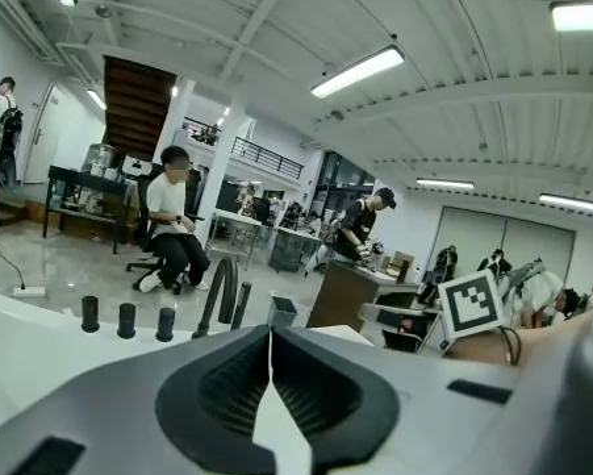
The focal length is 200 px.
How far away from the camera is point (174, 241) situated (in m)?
1.450

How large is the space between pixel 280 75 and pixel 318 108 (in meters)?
0.914

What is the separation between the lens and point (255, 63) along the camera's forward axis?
215.2 centimetres

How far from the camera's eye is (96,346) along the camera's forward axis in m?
0.300

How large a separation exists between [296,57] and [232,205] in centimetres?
253.4

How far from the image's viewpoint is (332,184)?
5.390 m

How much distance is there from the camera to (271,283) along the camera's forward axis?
292.4 centimetres

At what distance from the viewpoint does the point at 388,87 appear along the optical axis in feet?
6.796

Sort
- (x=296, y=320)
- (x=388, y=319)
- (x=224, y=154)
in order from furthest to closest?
(x=224, y=154), (x=296, y=320), (x=388, y=319)

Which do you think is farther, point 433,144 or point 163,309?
point 433,144

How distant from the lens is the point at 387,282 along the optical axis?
1.402m

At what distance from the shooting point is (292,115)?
3.242m

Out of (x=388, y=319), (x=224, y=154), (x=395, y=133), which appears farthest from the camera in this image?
(x=395, y=133)

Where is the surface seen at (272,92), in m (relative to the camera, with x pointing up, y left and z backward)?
(2.391, 0.327, -2.805)

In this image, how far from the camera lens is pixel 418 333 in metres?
0.228

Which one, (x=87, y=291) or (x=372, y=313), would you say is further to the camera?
(x=87, y=291)

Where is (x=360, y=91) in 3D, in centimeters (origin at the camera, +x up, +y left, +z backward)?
(197.4, -94.1, -232.1)

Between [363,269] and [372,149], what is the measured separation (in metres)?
3.298

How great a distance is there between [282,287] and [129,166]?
11.072 feet

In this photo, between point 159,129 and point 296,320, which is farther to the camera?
point 159,129

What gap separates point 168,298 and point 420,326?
1.917 m

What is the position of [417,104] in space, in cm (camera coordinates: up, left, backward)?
(155.3, -150.1, -196.4)

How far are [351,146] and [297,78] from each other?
82.86 inches
